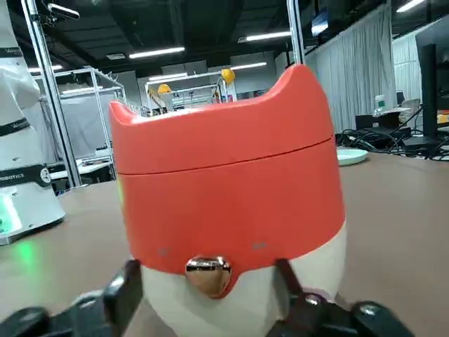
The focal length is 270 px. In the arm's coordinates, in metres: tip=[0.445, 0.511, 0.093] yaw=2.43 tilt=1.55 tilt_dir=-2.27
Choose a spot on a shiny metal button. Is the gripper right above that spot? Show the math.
Shiny metal button: pixel (208, 274)
Where the gripper would land: (210, 264)
Gap right in the image ≈ -0.002 m
Gap up in the image ≈ -0.006 m
Image right, in the arm's axes = (cos(yaw), sin(yaw)) = (cos(2.43), sin(2.43)) = (-0.757, 0.653)
Image up, in the arm's axes = (-sin(yaw), cos(yaw)) = (-0.653, -0.757)
Move = gap right × image right + gap up × image up = -0.002 × (-0.757, 0.653) + (-0.006) × (-0.653, -0.757) = (0.005, 0.003) m
Target = tip + move = (0.445, 0.511) + (0.005, 0.003) = (0.450, 0.514) m
Length of the move = √(0.005² + 0.003²) = 0.006 m
Lined up (within 0.02 m)? 0.006 < 0.02, so yes
